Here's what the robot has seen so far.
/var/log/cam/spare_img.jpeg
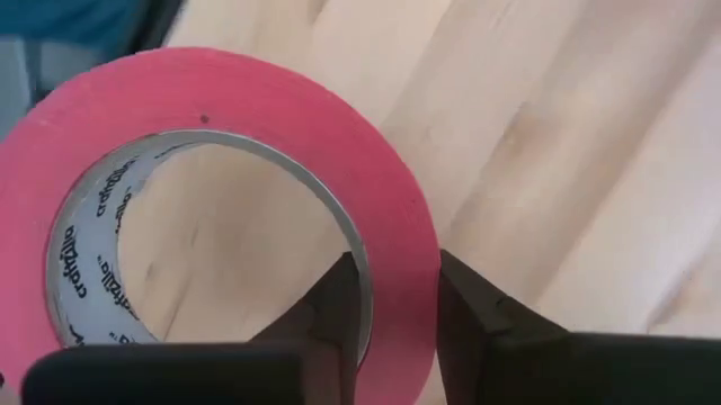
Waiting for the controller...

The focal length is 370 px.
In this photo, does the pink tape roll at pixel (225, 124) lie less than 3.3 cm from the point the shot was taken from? no
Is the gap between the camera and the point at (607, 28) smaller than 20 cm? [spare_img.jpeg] yes
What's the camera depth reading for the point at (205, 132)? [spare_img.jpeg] about 8.2 cm
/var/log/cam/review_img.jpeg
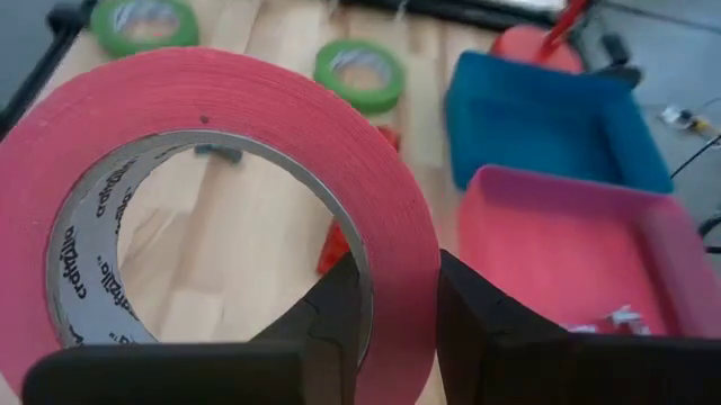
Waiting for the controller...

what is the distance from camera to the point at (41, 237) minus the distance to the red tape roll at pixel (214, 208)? about -28.8 cm
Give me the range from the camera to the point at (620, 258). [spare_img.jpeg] about 15.0 cm
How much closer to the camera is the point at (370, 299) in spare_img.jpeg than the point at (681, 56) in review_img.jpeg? 226.1 cm
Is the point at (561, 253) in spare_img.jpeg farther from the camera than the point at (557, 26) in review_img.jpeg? no
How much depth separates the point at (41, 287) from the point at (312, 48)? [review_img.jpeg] about 42.9 cm
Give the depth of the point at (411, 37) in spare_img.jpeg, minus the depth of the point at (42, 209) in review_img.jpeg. 7.1 cm
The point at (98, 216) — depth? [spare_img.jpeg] about 9.6 cm
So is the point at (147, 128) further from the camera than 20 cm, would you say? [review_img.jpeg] no
